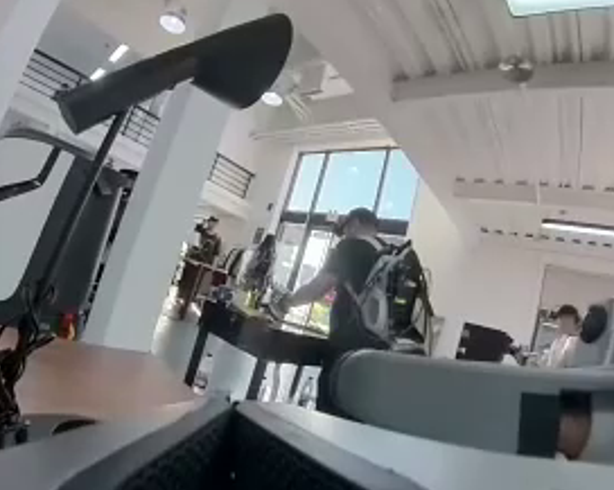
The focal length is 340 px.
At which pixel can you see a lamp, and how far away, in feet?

(181, 73), 1.1 feet

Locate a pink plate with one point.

I don't see the pink plate anywhere in the frame.

